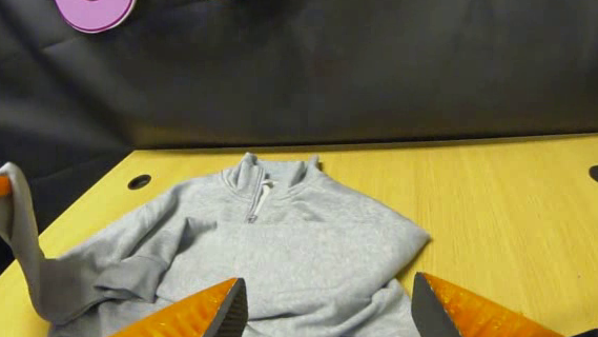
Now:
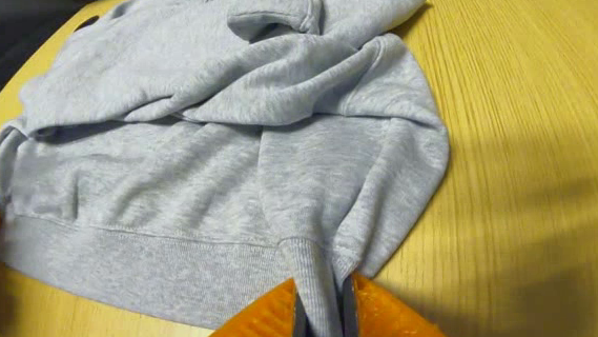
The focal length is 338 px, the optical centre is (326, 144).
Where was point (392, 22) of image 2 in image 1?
[397, 269]
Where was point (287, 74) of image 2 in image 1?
[323, 321]
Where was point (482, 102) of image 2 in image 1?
hidden
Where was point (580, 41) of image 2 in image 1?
[546, 263]
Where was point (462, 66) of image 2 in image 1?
hidden
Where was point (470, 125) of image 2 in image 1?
out of view
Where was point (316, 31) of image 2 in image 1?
[342, 284]
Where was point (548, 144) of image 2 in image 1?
out of view
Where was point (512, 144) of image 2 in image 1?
out of view
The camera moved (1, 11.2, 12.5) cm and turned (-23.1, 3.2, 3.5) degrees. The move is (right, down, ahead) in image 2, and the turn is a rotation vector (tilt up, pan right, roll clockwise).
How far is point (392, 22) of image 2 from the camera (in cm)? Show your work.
Match in image 1: (397, 269)
Lens distortion: too large to triangulate
Depth by eye ~ 24.6 cm
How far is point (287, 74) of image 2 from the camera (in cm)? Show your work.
Match in image 1: (323, 321)
Lens distortion: too large to triangulate
Depth by eye ~ 19.6 cm
